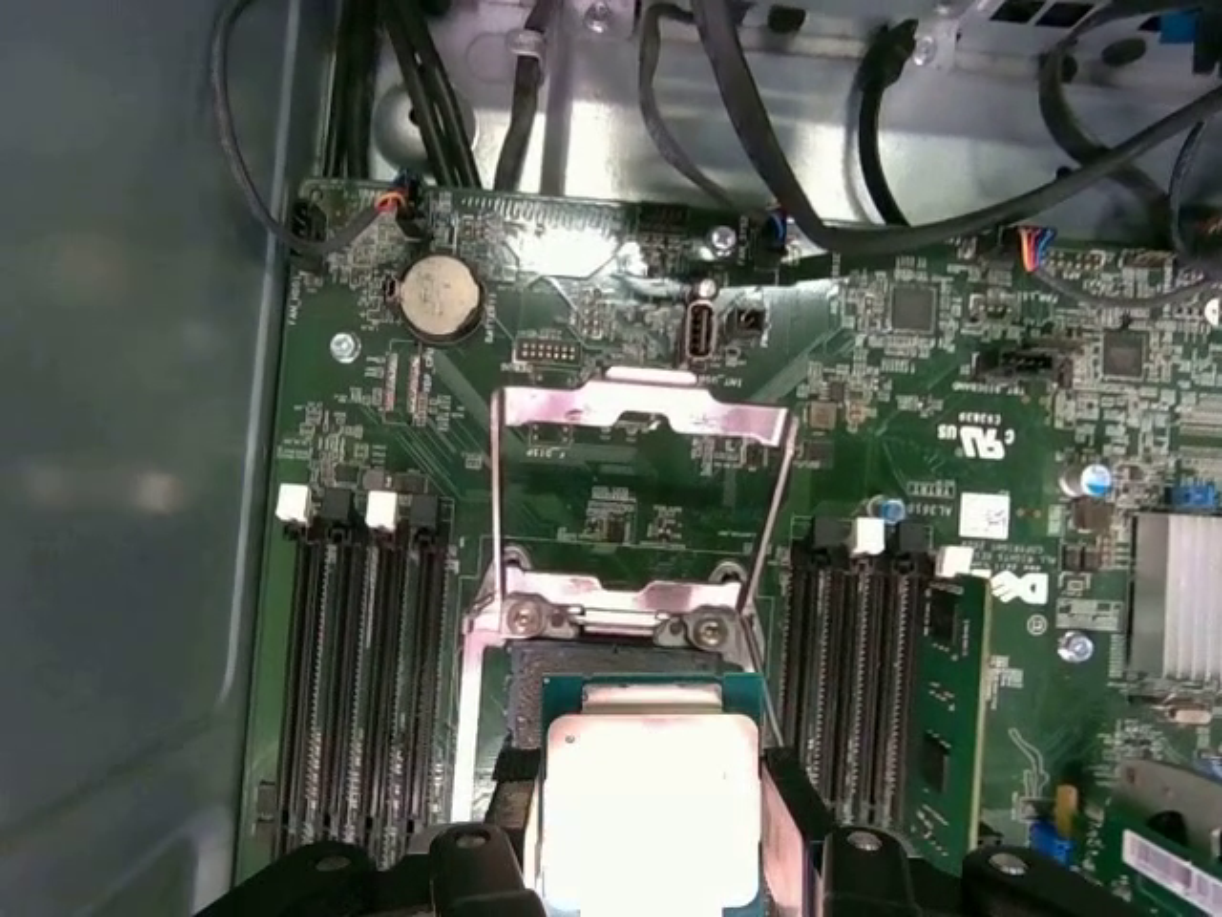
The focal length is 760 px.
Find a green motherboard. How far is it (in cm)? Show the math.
Pixel: (875, 482)
Edge pixels: (268, 529), (1142, 565)
Size in pixels = √((1142 - 268)² + (565 - 529)²) = 875 px
Real size ≈ 22.6 cm
Distance from the camera = focal length · real size / size in pixels = 760 · 22.6 / 875 = 19.6 cm
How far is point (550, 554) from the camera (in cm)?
19.3
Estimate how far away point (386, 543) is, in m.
0.19
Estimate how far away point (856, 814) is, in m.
0.19
